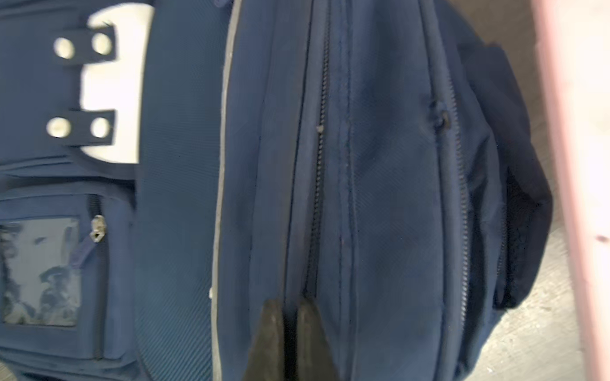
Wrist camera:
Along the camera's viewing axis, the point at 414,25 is 10 cm out.
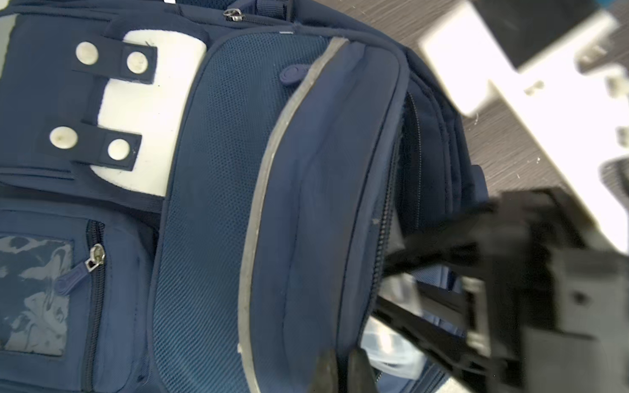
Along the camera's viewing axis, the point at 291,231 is 12 cm out.
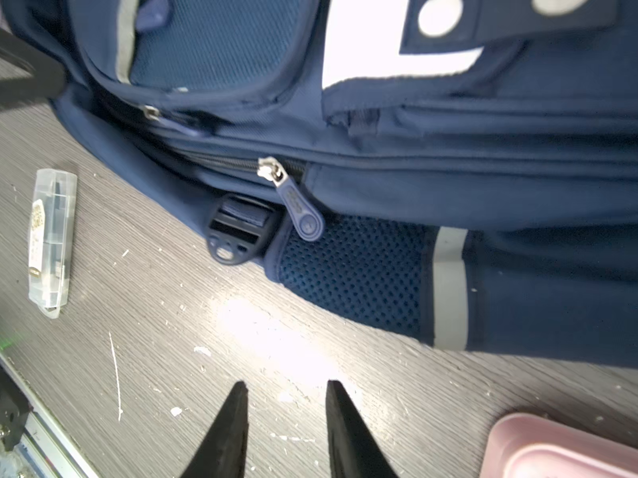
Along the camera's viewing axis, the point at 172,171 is 16 cm out.
